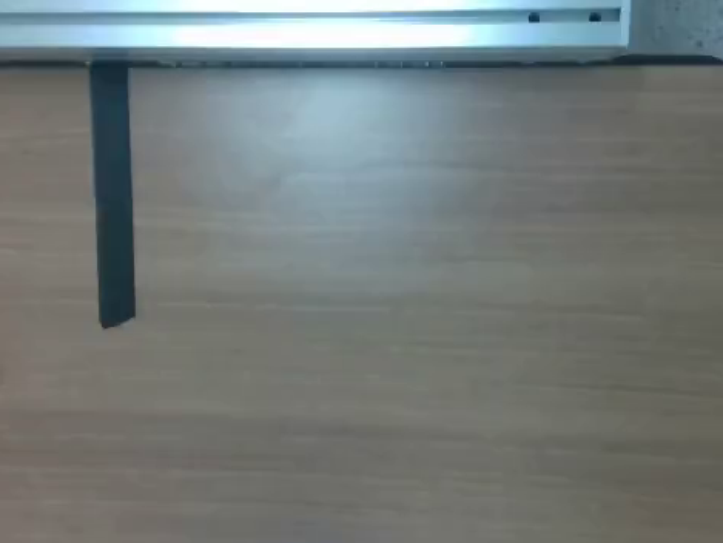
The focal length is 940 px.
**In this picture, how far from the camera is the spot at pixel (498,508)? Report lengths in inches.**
22.1 inches

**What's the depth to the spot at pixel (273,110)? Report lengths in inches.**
21.9 inches

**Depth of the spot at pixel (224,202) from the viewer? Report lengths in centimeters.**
56.5 centimeters

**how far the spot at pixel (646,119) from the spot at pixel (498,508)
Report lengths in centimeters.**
24.1 centimeters

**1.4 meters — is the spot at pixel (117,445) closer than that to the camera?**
yes

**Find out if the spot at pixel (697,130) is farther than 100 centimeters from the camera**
no

